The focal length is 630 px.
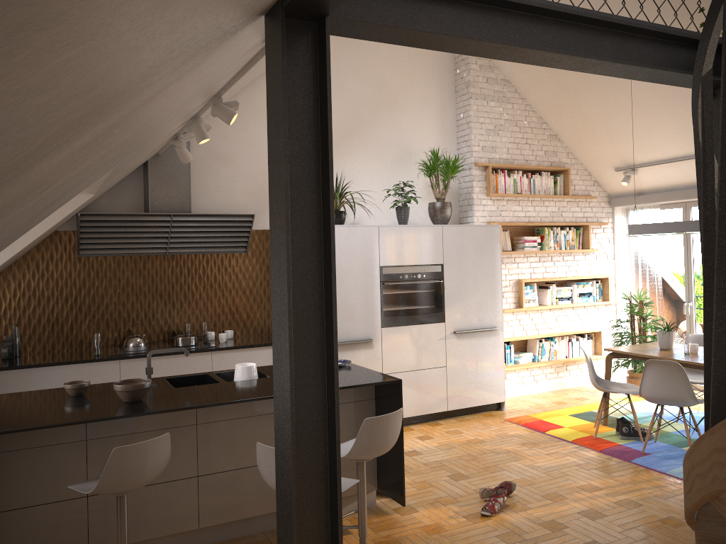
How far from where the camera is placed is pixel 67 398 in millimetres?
3669

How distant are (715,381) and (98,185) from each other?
356cm

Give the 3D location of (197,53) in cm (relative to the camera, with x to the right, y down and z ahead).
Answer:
(-39, -45, 148)

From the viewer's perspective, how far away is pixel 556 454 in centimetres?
526

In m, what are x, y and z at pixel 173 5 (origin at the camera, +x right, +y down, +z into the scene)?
(-0.26, -0.33, 0.86)

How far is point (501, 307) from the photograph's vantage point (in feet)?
22.1

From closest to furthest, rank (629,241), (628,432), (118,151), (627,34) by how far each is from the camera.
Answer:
(627,34) → (118,151) → (628,432) → (629,241)

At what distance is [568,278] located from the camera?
776 cm

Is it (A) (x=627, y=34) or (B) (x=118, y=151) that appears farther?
(B) (x=118, y=151)

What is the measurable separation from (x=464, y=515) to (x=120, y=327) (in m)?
3.47

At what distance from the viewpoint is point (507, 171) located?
7.80 m

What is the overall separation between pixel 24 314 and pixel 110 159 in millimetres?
3510

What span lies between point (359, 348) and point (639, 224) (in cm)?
294

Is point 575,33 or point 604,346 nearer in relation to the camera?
point 575,33

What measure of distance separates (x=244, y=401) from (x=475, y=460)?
2443 mm

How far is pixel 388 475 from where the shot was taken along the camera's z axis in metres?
4.13

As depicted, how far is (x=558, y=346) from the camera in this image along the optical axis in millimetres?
7808

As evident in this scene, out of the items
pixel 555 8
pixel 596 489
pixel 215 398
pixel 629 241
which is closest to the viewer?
pixel 555 8

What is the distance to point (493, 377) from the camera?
6.67m

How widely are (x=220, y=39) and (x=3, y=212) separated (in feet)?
2.39

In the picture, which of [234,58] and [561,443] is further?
[561,443]

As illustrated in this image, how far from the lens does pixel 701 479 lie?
154 centimetres

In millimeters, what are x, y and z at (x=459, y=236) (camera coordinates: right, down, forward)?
(997, -95, 6521)
